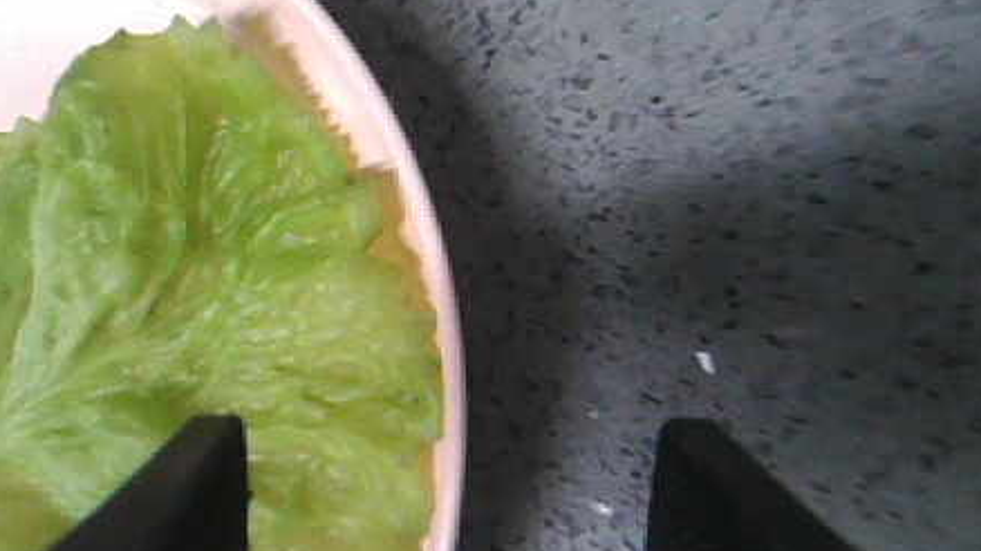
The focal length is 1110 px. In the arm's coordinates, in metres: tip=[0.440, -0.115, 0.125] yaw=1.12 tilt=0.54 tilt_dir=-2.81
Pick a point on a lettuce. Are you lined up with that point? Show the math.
Lettuce: at (148, 258)
Spot straight below the gripper: (587, 416)
Error right in the image ~ -0.073 m
Error up in the image ~ 0.022 m
Image right, in the arm's axes = (cos(yaw), sin(yaw)) = (cos(1.12), sin(1.12)) = (0.436, 0.900)
Image up, in the arm's axes = (-sin(yaw), cos(yaw)) = (-0.900, 0.436)
Move = error right * image right + error up * image up = -0.073 * (0.436, 0.900) + 0.022 * (-0.900, 0.436) = (-0.052, -0.056) m
Goal = tip + move = (0.440, -0.115) + (-0.052, -0.056) = (0.388, -0.171) m
Length of the move = sqrt((-0.052)**2 + (-0.056)**2) = 0.076 m
Lined up (within 0.02 m)? 0.076 >= 0.02, so no
